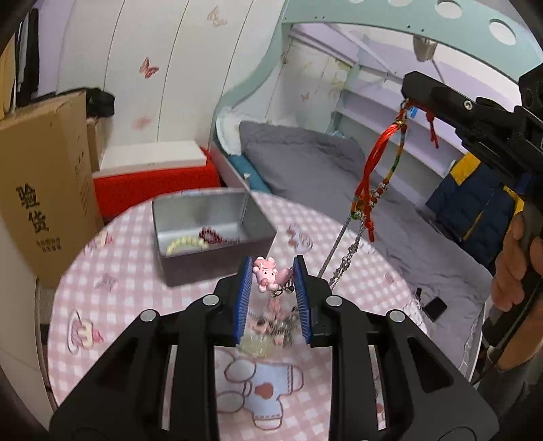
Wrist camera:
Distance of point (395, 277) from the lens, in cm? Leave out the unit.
34.9

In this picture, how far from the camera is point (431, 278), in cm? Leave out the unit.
67.5

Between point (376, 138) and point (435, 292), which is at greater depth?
point (376, 138)

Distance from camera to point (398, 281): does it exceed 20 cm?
yes

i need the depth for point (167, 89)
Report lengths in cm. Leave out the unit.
101.2

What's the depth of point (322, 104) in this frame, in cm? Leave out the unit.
169.4

